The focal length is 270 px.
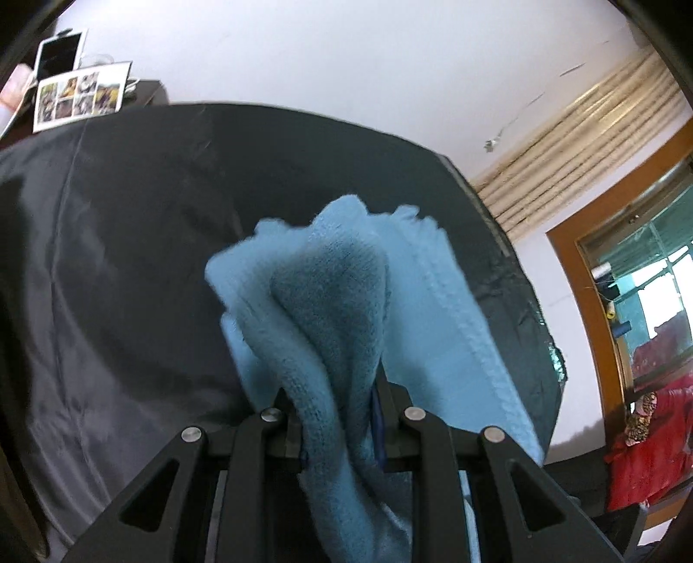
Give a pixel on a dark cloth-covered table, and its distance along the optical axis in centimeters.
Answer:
(129,259), 16.4 centimeters

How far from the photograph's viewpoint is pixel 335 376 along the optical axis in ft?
0.317

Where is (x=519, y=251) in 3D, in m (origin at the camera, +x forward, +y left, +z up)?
(1.069, -0.857, 0.201)

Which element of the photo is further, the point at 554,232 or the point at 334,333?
the point at 554,232

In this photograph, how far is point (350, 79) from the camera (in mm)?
612

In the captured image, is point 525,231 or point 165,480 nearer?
point 165,480

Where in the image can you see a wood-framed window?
[627, 303]

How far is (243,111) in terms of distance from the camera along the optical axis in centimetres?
31.2

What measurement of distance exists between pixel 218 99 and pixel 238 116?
0.498m

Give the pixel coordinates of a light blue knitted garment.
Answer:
(328,285)

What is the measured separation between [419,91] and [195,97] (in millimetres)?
711

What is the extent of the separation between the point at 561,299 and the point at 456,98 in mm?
952

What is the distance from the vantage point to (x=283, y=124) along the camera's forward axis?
332mm

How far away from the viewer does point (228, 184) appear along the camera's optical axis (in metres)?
0.239

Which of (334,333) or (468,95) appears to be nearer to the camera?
(334,333)

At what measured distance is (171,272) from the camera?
0.176 metres

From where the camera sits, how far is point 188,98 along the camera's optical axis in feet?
1.793

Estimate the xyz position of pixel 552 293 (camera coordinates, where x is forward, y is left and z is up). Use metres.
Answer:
(0.938, -0.965, -0.002)

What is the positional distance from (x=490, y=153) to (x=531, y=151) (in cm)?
20.7

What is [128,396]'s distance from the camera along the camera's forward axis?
0.131 metres
